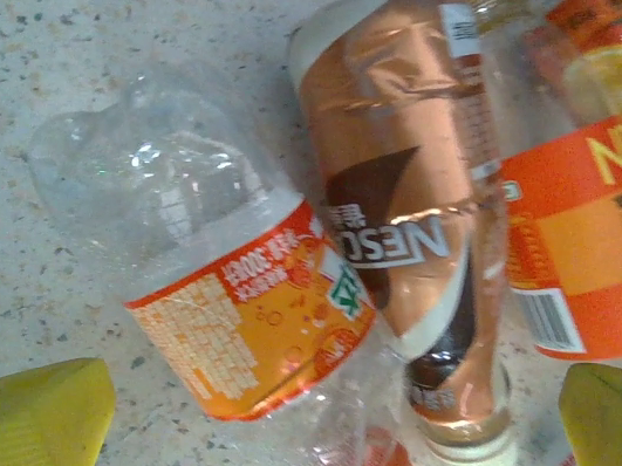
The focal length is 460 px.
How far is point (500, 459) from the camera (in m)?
0.157
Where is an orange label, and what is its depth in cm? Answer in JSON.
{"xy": [257, 326], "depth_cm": 10.9}
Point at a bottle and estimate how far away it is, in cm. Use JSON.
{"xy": [200, 234], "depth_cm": 10.3}
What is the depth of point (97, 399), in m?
0.089
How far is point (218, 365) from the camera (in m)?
0.111
